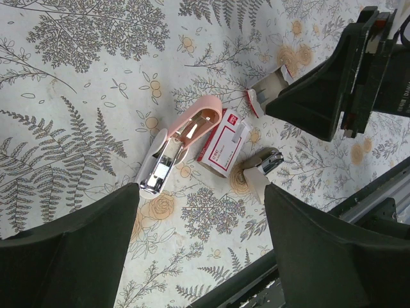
What's nearer the camera in this picture, the pinkish-tan stapler located at column 193, row 128 or the surface at column 328, row 20? Return JSON.

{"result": "pinkish-tan stapler located at column 193, row 128"}

The surface at column 334, row 92 is it farther from camera than the red-and-white staple box sleeve located at column 224, row 144? Return JSON.

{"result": false}

Say the depth of the surface at column 219, row 264. (in inches) Return JSON.

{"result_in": 11.2}

Going by depth from the camera, is the surface at column 308, row 185 the nearer one relative to the surface at column 162, row 157? Return JSON.

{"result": false}

I'd like the distance from the camera to the surface at column 132, row 262. (in inches) Return JSON.

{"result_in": 9.2}

How far into the scene is the surface at column 11, row 186, counting from the camera in inches? Return JSON.

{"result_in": 7.3}

Between the red-and-white staple box sleeve located at column 224, row 144 and the pinkish-tan stapler located at column 193, row 128, what's the distance in inches? Return JSON.

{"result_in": 2.3}

Calculate the distance from the surface at column 219, row 264 to the surface at column 11, row 186. (in inches) Return JSON.

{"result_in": 8.5}

